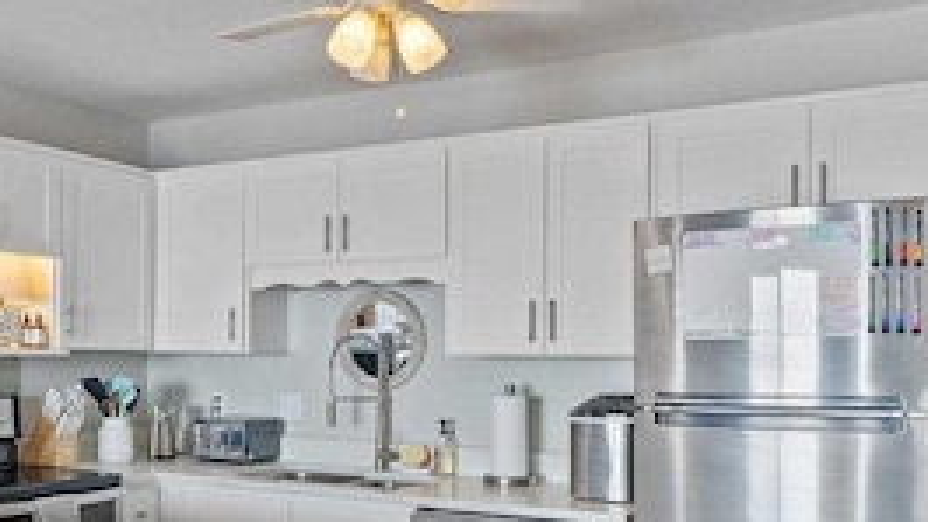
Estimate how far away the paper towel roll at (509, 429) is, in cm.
400.4
